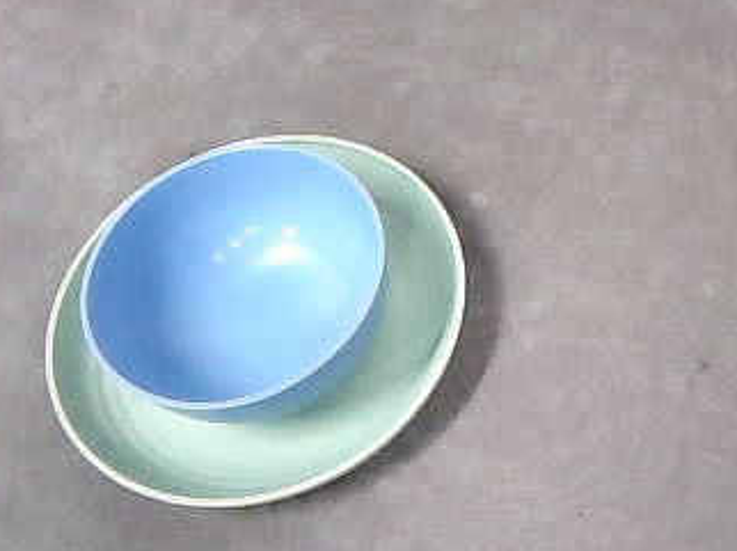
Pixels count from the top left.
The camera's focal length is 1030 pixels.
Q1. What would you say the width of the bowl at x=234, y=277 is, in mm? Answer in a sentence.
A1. Width-wise, the bowl at x=234, y=277 comes in at 128 millimetres.

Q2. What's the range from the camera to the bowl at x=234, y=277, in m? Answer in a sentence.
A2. The z-distance from the camera to the bowl at x=234, y=277 is 0.492 metres.

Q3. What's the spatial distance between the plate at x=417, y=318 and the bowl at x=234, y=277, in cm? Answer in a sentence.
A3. In the real scene, the plate at x=417, y=318 and the bowl at x=234, y=277 are separated by 9.3 centimetres, point to point.

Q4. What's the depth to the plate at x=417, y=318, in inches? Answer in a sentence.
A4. The depth of the plate at x=417, y=318 is 18.7 inches.

